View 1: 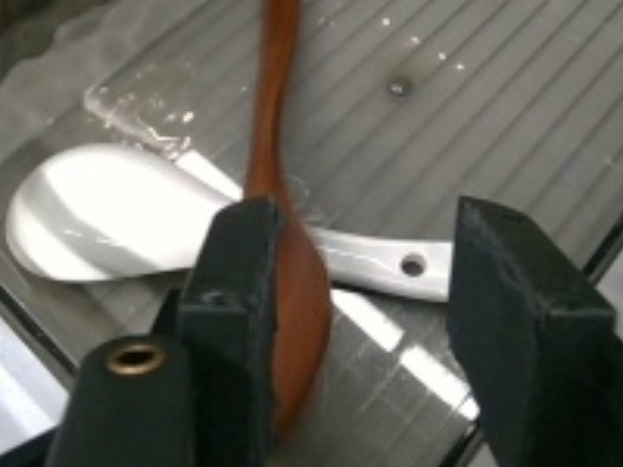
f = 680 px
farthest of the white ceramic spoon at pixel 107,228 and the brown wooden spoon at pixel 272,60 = brown wooden spoon
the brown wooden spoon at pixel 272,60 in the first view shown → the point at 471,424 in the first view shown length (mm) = 127
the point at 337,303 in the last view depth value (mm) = 187
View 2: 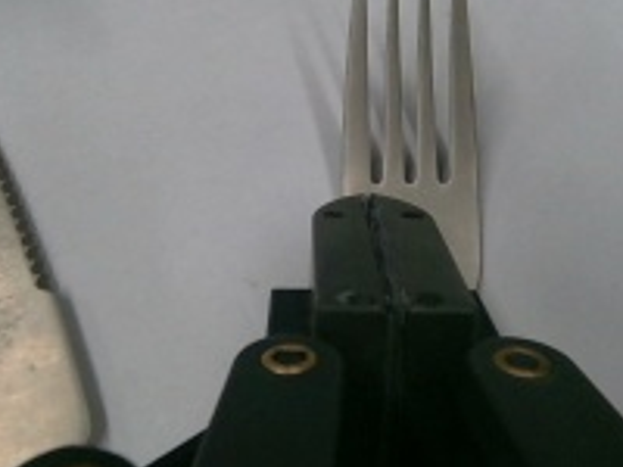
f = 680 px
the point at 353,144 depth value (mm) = 118
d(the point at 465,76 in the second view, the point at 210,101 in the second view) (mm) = 48
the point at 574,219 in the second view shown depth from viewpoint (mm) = 116
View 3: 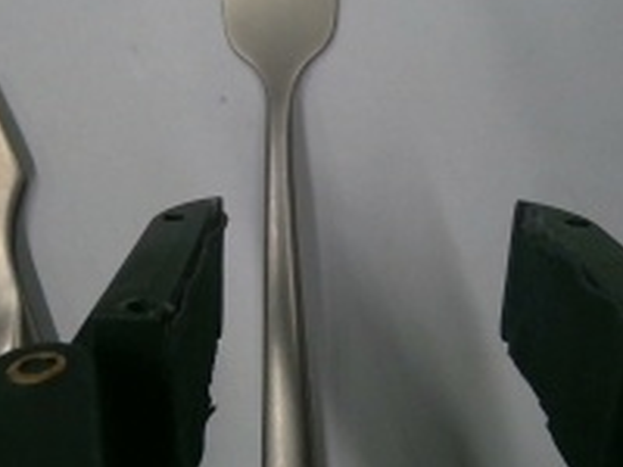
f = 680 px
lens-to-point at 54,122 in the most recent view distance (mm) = 137
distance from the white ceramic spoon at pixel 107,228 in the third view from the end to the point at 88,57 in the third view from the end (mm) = 67
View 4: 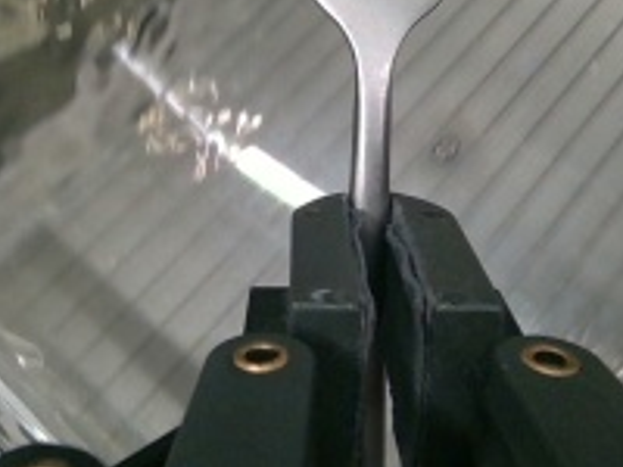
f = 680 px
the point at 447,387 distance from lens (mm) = 73
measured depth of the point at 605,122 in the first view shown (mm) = 213
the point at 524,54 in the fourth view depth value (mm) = 205
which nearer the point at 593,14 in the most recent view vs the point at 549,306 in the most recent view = point at 549,306 in the most recent view
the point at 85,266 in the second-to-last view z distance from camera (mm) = 134
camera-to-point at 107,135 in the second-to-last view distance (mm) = 136
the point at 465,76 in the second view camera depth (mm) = 126
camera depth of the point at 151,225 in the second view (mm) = 118
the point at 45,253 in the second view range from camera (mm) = 117
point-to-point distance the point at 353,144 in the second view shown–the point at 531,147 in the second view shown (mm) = 32
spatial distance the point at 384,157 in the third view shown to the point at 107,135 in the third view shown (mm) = 56
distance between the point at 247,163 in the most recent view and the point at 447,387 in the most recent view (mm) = 130
